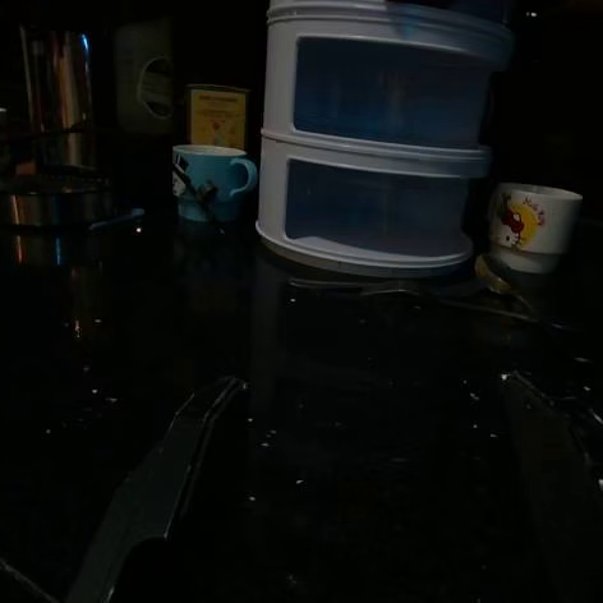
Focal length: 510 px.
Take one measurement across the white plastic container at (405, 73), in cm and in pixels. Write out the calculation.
True span ≈ 22.5 cm
Endpoints: (267, 61), (490, 81)
Span in the image = √((490 - 267)² + (81 - 61)²) = 224 px
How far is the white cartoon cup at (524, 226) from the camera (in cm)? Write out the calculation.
True span ≈ 8.4 cm
Endpoints: (490, 220), (570, 236)
Span in the image = √((570 - 490)² + (236 - 220)²) = 82 px
Distance = focal length · true span / span in the image = 510 · 8.4 / 82 = 52.2 cm
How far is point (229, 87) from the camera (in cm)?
64.0
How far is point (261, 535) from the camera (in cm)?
19.6
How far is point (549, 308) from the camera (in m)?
0.456
